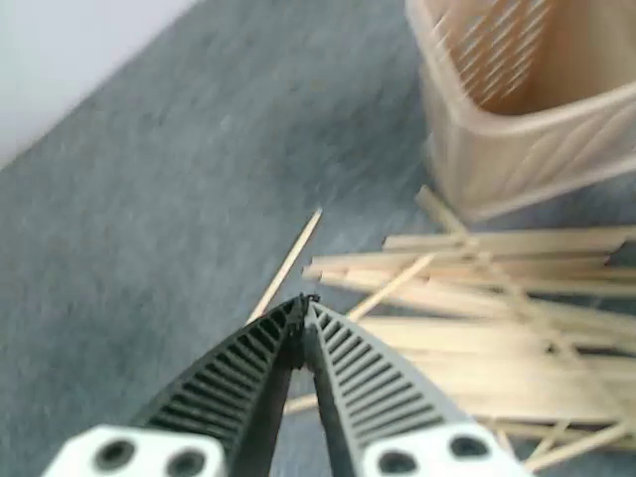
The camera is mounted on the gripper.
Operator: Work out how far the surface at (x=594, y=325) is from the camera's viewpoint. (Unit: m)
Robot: approximately 0.267 metres
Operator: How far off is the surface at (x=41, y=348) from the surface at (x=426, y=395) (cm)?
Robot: approximately 37.8 centimetres
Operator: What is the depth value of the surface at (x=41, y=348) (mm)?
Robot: approximately 369 millimetres
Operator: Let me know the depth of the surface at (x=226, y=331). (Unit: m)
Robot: approximately 0.330 metres
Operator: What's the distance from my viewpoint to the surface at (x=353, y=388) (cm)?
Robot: approximately 9.3 centimetres
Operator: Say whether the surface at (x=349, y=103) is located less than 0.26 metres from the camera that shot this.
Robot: no
